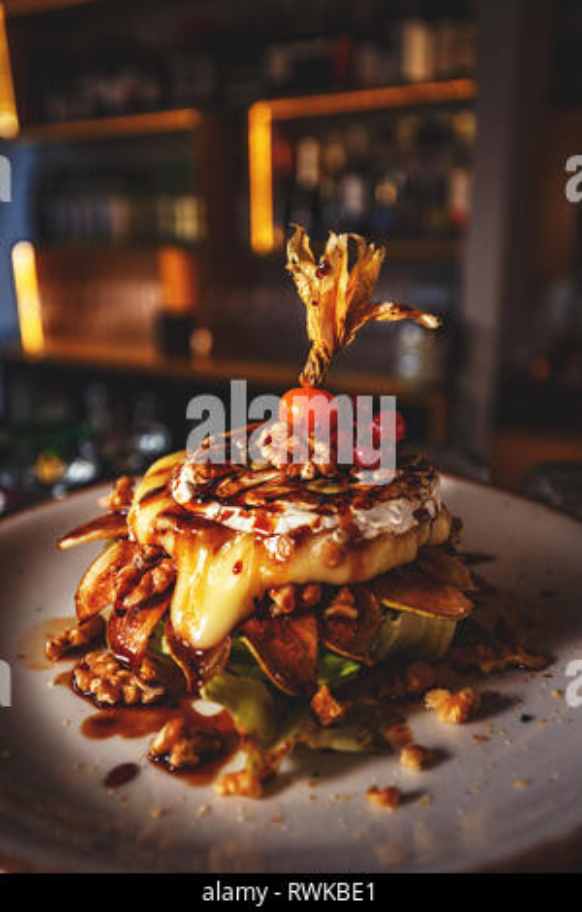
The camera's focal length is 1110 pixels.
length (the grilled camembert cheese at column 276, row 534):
9.2 centimetres
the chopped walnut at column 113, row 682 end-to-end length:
2.7 centimetres
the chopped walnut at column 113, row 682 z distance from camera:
33.1 centimetres
